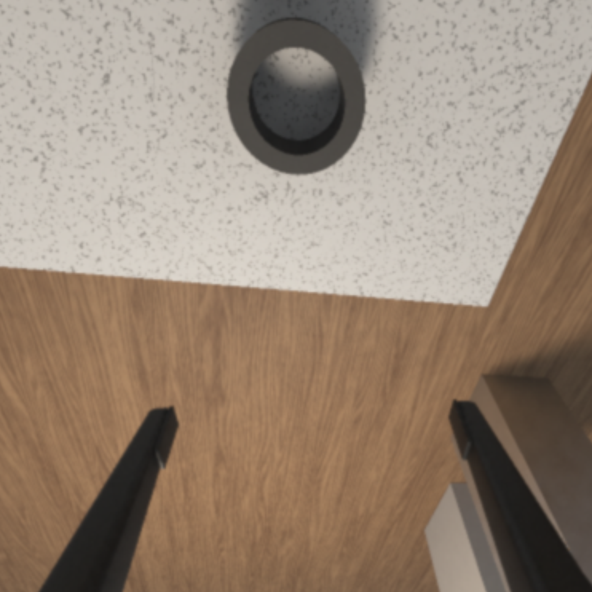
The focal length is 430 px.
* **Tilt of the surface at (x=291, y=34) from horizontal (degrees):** 0°
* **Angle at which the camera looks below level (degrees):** 56°
